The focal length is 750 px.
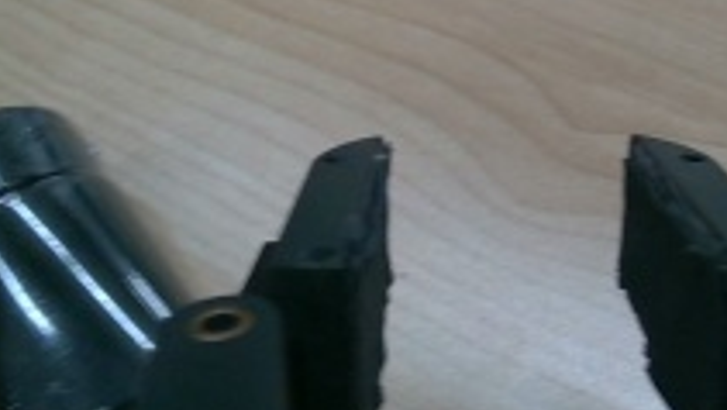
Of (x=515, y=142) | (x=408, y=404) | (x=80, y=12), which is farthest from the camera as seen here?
(x=80, y=12)

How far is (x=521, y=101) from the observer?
188 mm

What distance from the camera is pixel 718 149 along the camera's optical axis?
172 millimetres

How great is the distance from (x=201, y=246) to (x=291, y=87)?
0.161 ft

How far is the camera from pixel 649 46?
0.188 meters

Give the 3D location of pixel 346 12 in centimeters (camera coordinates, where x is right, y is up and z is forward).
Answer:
(-0.5, 5.6, 21.4)

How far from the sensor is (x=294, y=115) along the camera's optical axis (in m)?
0.201

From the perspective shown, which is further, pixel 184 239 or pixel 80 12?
pixel 80 12

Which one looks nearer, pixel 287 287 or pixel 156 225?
pixel 287 287

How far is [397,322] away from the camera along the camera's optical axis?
17.0 centimetres

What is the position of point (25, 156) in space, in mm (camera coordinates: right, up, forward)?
(-72, 11, 169)

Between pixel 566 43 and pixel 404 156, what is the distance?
5.4cm

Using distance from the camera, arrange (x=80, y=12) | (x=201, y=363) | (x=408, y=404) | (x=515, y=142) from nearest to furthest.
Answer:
(x=201, y=363)
(x=408, y=404)
(x=515, y=142)
(x=80, y=12)

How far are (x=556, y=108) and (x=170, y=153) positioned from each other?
10.2 centimetres

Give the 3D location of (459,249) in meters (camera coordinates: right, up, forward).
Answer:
(0.023, -0.010, 0.174)

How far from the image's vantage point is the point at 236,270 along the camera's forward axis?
0.606 ft

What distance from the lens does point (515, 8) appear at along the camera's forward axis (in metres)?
0.202

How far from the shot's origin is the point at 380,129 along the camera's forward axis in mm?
194

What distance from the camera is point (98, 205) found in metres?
0.171

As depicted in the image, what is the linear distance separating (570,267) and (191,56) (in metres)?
0.122

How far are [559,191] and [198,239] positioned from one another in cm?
8.9

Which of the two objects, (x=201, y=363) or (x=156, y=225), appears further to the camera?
(x=156, y=225)

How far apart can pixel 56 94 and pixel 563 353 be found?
15.7 centimetres
